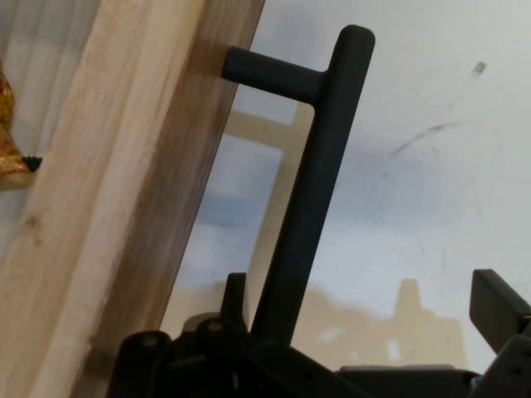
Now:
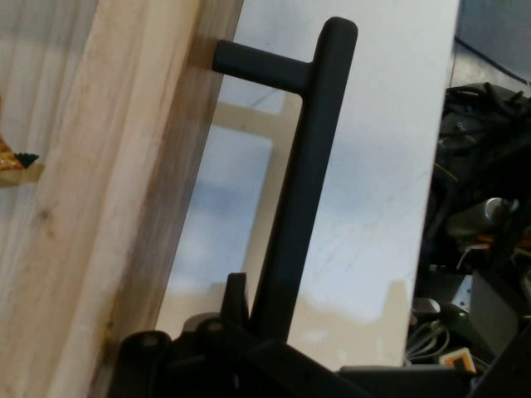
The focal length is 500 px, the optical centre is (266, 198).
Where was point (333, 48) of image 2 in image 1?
moved
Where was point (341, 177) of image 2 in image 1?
[495, 231]
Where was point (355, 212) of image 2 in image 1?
[511, 269]
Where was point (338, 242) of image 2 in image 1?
hidden
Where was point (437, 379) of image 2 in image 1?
on the gripper
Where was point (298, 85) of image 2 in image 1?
moved
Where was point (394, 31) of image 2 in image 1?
out of view
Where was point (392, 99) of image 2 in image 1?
out of view
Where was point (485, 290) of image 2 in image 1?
on the gripper
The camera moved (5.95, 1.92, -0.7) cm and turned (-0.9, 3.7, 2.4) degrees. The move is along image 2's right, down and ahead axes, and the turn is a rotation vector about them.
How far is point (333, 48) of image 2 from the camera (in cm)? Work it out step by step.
In image 1: it moved, so can't triangulate
Estimated depth ≈ 18.6 cm
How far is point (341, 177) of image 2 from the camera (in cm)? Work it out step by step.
In image 1: (495, 231)
Lens distortion: small
Without the rotation = (495, 231) rotated by (0.9, -3.7, -2.4) degrees = (458, 214)
Disparity in x = 458 − 341 = 117 px
Pixels from centre = 458 − 266 = 192 px
Depth = (focal length × move right − pixels from centre × move ahead) ÷ disparity = (500 × 5.95 − 192 × (-0.7)) ÷ 117 = (2975 − (-134.4)) ÷ 117 = 3109.4 ÷ 117 = 26.6 cm
